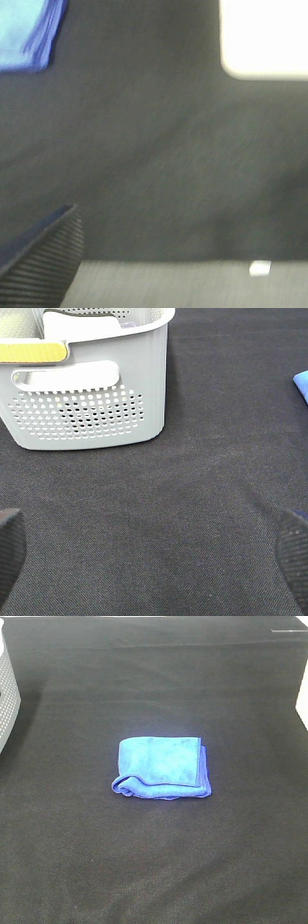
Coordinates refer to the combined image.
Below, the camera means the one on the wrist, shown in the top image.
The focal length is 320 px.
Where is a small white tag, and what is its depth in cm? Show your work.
Pixel: (259, 268)
Edges: (249, 268), (270, 268)
Apparent size = 270 − 249 = 21 px
True size ≈ 2.1 cm
Distance = focal length × true size ÷ apparent size = 320 × 2.1 ÷ 21 = 32.0 cm
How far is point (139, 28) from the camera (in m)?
0.453
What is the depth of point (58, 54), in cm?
43.5
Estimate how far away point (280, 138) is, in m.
0.374
